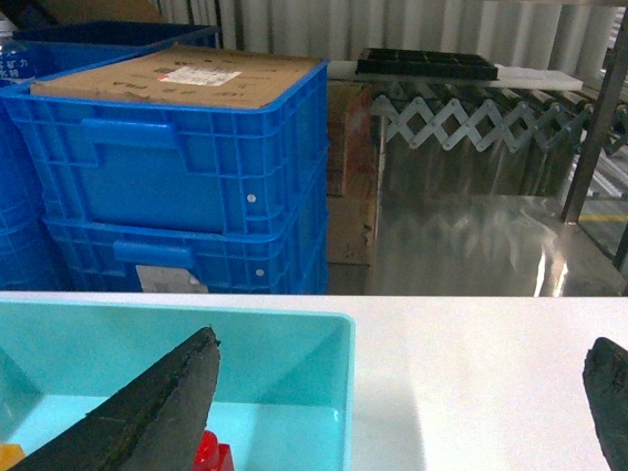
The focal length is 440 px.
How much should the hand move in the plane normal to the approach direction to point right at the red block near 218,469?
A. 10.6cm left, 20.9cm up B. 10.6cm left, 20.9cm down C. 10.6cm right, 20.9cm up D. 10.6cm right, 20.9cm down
B
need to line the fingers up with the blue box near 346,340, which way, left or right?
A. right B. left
B
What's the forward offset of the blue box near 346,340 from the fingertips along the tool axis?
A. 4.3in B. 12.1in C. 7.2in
C
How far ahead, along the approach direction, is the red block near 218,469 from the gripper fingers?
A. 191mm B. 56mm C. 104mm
C
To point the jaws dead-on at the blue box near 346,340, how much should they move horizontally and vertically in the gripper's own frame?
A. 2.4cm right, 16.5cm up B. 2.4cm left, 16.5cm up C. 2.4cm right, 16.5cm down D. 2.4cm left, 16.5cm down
D
